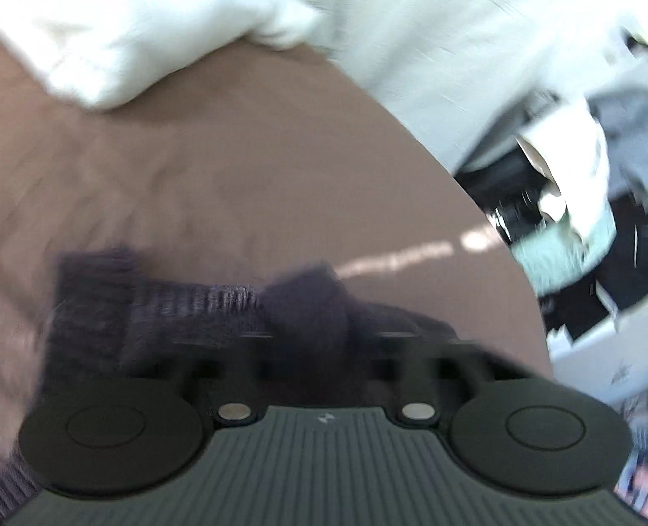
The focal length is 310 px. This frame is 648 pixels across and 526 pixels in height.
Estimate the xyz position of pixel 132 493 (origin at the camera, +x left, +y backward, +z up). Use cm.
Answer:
(3.5, -3.7, -4.2)

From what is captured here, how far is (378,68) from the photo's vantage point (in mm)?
669

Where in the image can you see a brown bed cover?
(236, 178)

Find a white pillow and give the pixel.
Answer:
(111, 43)

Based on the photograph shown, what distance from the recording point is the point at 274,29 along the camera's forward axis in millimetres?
278

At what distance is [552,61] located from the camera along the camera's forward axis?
47.1 cm

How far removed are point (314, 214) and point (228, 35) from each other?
0.179m

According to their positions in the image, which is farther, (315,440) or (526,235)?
(526,235)

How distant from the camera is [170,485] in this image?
4.2 centimetres

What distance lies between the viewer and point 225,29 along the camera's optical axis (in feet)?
0.639

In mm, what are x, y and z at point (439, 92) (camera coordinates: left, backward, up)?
(-315, -722, 463)

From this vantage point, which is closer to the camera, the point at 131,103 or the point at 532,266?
the point at 131,103

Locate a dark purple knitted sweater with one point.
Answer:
[194, 308]

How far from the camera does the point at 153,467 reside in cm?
4.4

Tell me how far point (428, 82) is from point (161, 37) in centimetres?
76.3

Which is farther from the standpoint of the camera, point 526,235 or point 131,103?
point 526,235

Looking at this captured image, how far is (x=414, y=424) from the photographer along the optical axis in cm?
6.0

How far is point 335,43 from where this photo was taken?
626 millimetres

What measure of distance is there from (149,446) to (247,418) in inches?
0.92

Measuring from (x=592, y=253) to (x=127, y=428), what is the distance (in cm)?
161.4
